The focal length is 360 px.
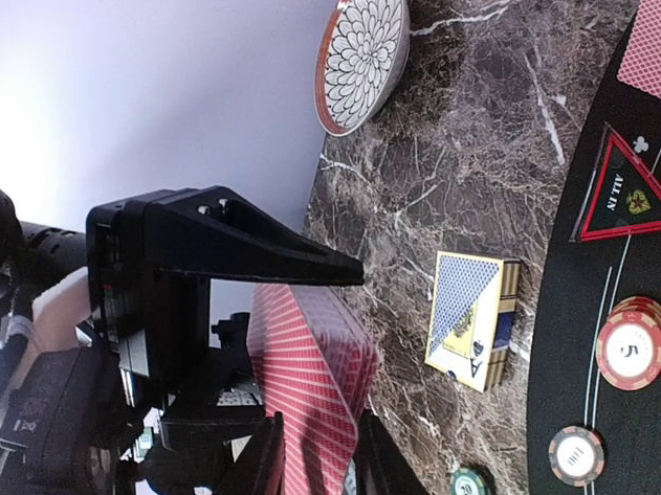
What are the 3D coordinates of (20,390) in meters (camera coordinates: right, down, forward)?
(-0.076, 0.035, 0.060)

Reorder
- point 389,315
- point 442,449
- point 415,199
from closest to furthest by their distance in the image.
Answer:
point 442,449, point 415,199, point 389,315

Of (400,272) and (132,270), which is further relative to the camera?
(400,272)

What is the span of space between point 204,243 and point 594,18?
0.813 feet

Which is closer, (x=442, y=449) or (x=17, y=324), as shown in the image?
(x=17, y=324)

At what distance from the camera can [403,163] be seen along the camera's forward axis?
339mm

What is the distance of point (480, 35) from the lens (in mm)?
237

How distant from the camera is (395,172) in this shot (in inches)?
13.87

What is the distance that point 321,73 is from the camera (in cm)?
45.0

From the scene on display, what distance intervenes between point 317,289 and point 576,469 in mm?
191

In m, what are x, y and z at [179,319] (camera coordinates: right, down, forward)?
(-0.069, 0.033, 0.151)

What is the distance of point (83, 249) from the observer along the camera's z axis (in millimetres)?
135

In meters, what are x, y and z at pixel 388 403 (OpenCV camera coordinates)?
(0.061, 0.162, 0.346)

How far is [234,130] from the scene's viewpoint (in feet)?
1.67

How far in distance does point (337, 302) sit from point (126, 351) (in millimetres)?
83

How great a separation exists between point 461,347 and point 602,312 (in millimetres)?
103

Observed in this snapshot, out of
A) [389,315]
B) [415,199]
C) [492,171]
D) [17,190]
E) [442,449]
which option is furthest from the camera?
[17,190]

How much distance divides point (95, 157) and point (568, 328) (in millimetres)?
597

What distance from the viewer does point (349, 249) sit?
1.444 ft

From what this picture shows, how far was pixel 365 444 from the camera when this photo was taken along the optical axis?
0.07 metres

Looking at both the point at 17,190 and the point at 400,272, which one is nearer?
the point at 400,272

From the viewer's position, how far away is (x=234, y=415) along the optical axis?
0.452 ft

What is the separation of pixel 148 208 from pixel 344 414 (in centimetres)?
8.5
